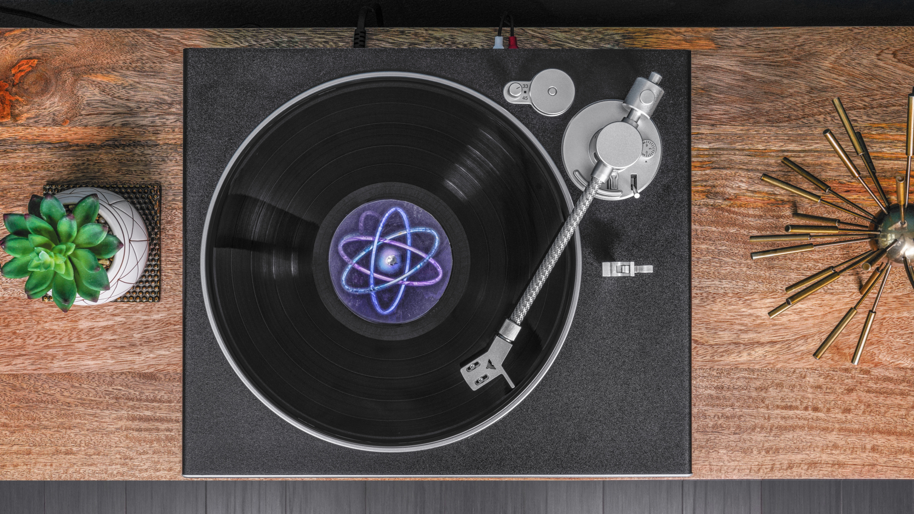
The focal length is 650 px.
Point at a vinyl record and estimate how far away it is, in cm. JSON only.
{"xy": [385, 259], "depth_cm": 53.9}
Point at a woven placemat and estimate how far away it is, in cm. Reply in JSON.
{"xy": [153, 226], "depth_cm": 58.7}
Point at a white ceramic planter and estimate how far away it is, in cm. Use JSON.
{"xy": [124, 232], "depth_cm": 53.8}
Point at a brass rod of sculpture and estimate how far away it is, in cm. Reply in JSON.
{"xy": [800, 248], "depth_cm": 50.4}
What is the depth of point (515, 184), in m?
0.51
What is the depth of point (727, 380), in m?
0.60
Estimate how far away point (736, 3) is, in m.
0.75
